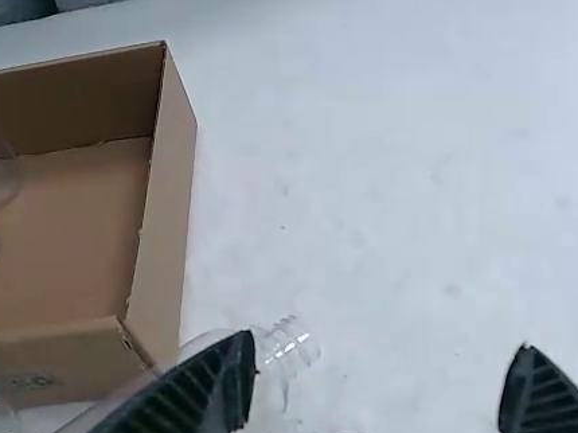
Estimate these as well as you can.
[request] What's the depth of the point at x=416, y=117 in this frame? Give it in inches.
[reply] 11.9in
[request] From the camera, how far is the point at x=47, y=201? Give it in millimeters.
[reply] 308mm
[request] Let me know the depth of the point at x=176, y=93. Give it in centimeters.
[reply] 29.4cm
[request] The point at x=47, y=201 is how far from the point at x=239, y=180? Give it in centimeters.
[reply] 10.0cm
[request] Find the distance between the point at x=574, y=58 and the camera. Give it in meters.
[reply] 0.311m
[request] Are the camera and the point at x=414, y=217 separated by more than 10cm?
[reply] yep
